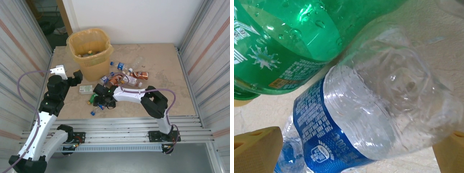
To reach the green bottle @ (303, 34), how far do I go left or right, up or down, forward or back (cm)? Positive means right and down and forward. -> [-2.2, -6.1, -0.5]
